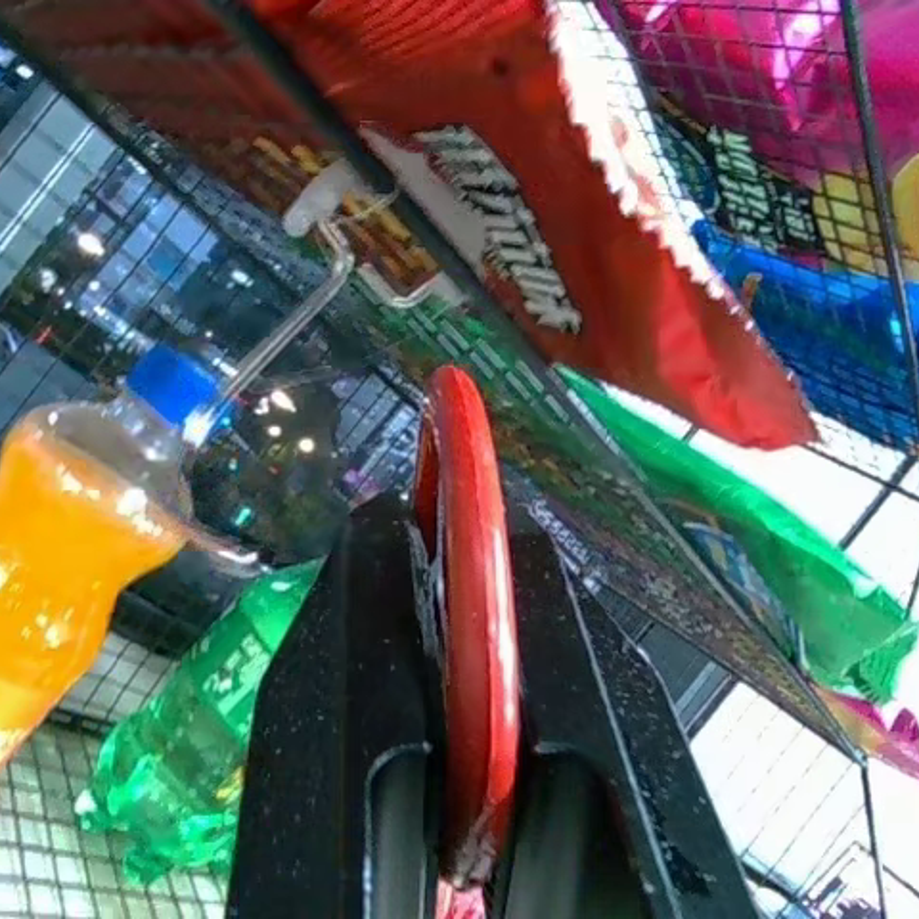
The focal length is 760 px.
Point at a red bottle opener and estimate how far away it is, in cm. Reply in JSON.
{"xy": [473, 613], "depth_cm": 6.1}
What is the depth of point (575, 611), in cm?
7.2
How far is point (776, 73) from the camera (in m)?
0.235
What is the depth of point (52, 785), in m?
0.298
